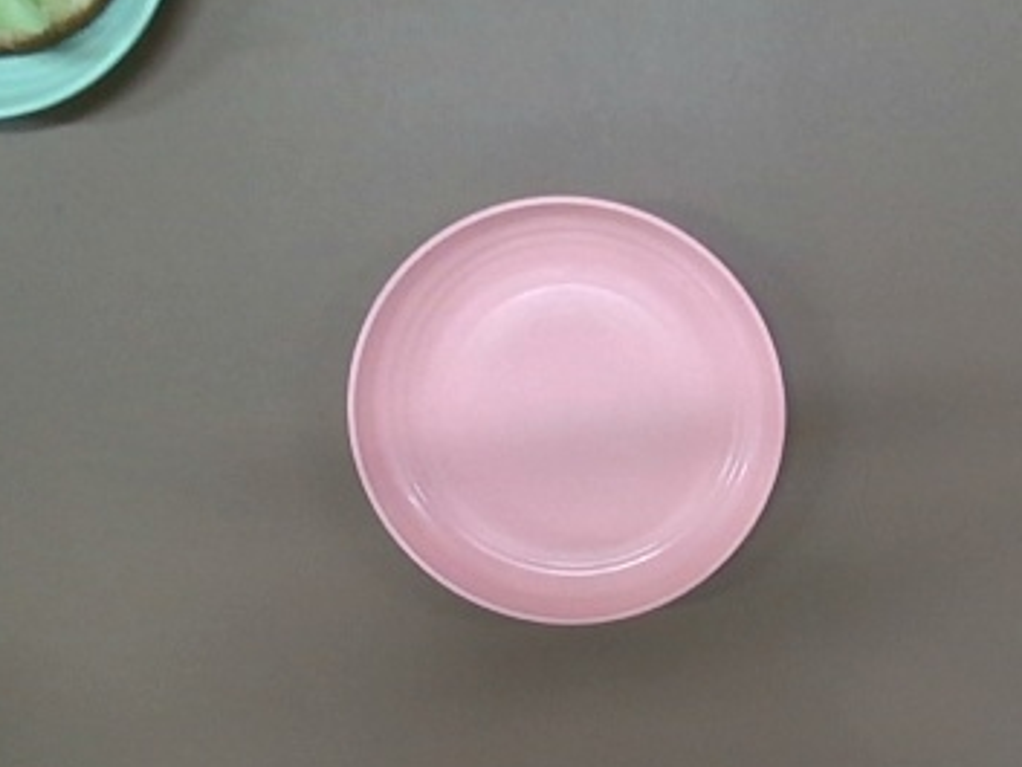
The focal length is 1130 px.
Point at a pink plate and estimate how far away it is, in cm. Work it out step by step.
Position in the image: (568, 409)
Edge pixels: (348, 410), (786, 410)
Size in pixels = 786 - 348 = 438 px
Physical size: about 19.9 cm
Distance = focal length * physical size / size in pixels = 1130 * 19.9 / 438 = 51.3 cm
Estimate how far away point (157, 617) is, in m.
0.559
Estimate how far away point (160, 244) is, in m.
0.506
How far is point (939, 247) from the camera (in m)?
0.515
